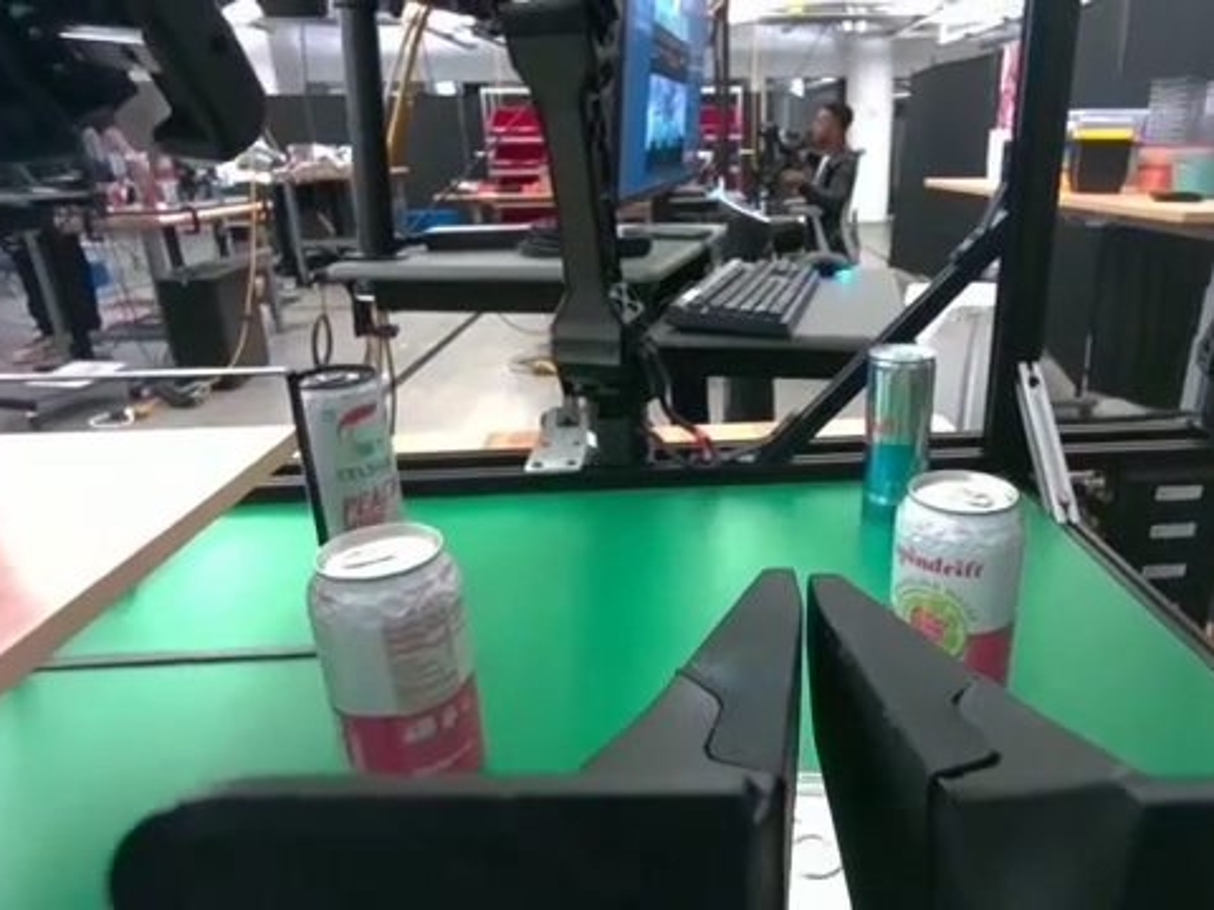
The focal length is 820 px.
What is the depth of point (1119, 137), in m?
2.461
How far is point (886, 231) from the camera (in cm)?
438.8
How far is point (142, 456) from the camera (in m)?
0.411
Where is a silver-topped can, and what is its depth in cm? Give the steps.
Location: (899, 362)
Endpoints: (892, 509), (903, 345)
Span in pixels = sqrt((903 - 892)**2 + (509 - 345)**2) = 164 px
Real span ~ 13.3 cm
Distance from the camera = focal length * real span / span in pixels = 820 * 13.3 / 164 = 66.5 cm
